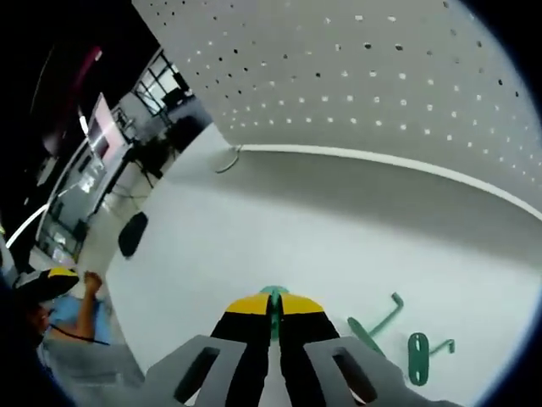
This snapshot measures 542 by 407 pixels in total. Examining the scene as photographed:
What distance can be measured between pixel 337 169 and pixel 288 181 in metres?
0.059

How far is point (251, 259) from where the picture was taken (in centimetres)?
16.8

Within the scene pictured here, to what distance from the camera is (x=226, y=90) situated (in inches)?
7.44

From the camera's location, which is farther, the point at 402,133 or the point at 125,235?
the point at 125,235

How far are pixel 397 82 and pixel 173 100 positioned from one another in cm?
287.4

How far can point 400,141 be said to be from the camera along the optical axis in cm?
13.8

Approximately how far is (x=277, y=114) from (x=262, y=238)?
0.474 feet

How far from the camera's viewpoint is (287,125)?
0.203 meters

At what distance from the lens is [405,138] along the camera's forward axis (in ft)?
0.434

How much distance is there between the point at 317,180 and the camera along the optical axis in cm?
19.3

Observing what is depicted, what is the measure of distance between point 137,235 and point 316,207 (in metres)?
0.329

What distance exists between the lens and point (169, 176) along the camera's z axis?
0.374m

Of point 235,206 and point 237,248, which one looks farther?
point 235,206

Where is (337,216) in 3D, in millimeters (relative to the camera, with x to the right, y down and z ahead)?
(58, 6, 159)

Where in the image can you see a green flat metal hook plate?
(273, 295)

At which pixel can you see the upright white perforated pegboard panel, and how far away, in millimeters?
[397,86], 95 millimeters

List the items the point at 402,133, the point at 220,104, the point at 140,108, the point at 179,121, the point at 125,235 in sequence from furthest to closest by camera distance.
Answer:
the point at 140,108 → the point at 179,121 → the point at 125,235 → the point at 220,104 → the point at 402,133

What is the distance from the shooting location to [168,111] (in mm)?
2052

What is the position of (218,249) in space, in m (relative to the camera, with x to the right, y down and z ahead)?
(-0.062, 0.044, 0.190)
